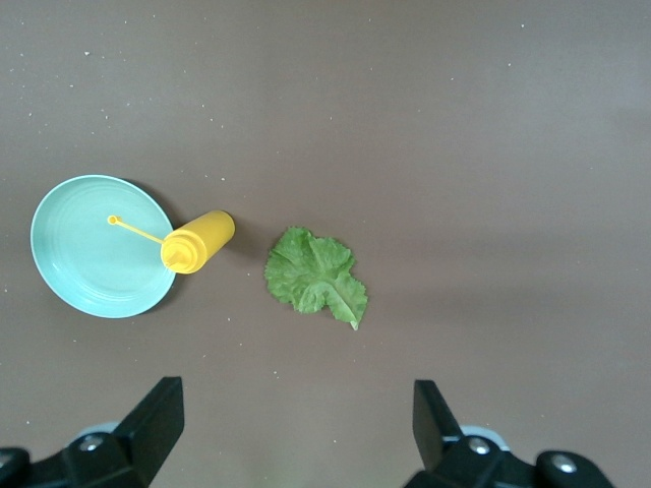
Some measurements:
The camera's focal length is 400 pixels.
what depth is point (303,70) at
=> From the lens, point (303,70) is about 49.4 cm away.
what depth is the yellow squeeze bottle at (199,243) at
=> From the lens, the yellow squeeze bottle at (199,243) is about 40.8 cm away.
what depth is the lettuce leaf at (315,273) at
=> From the lens, the lettuce leaf at (315,273) is about 54.7 cm away.
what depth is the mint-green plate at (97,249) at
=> From the lens, the mint-green plate at (97,249) is about 54.7 cm away.
